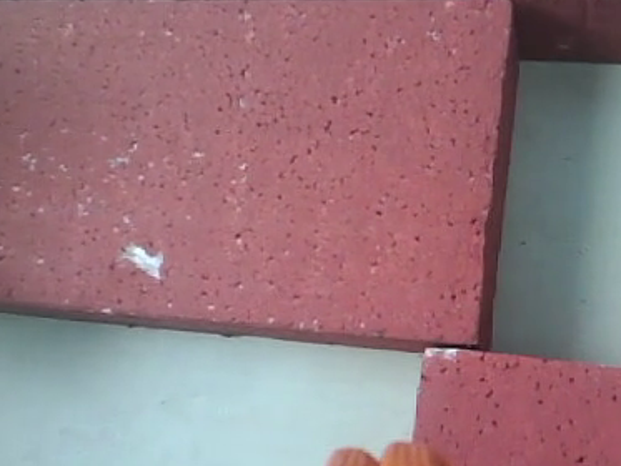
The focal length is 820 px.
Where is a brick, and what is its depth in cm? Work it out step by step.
Position in the image: (265, 167)
Opposite edges: (176, 327), (203, 1)
Span in pixels = √((203 - 176)² + (327 - 1)²) = 327 px
True span ≈ 11.9 cm
Distance = focal length × true span / span in pixels = 820 × 11.9 / 327 = 29.8 cm
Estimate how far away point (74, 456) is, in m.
0.332
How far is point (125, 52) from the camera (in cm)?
30.6
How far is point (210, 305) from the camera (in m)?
0.281
